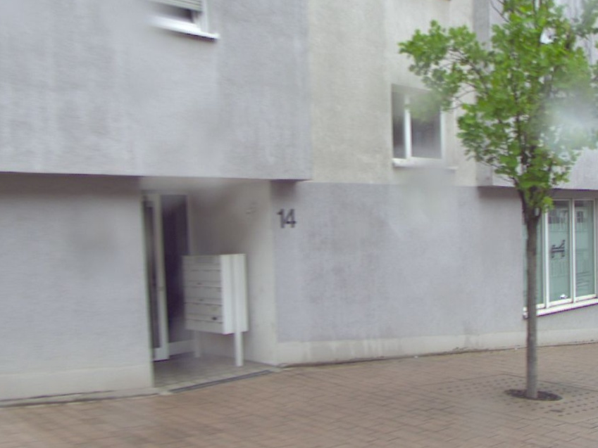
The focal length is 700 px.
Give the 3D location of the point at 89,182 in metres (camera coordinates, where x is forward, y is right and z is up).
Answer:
(7.37, -2.20, 0.41)

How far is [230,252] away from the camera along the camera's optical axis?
359 inches

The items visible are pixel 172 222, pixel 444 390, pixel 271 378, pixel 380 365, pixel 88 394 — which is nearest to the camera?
pixel 88 394

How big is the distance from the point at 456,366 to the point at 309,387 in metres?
2.85

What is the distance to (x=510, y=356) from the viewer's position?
11016 millimetres

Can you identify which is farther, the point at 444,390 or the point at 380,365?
the point at 380,365

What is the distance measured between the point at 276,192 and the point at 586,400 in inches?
173

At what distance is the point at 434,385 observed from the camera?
318 inches

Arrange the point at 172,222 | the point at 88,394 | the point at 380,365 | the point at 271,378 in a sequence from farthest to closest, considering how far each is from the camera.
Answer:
the point at 172,222 > the point at 380,365 > the point at 271,378 > the point at 88,394

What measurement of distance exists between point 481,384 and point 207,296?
3695 mm

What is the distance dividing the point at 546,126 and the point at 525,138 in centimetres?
59

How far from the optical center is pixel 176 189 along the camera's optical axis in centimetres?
1026

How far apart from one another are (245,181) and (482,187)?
15.7 feet

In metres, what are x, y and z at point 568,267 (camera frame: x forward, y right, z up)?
(14.53, 5.56, -0.88)

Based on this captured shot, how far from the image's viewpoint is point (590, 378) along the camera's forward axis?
29.8ft

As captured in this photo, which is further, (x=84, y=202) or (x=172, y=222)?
(x=172, y=222)

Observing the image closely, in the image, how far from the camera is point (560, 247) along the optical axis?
14.5 metres

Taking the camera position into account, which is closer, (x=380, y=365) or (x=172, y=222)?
(x=380, y=365)

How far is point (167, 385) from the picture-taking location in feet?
26.1

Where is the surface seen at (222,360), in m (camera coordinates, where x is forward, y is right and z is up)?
(9.31, -1.03, -1.77)

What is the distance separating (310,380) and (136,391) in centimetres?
199

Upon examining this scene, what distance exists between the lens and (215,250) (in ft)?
33.0

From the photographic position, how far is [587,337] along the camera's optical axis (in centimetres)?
1467
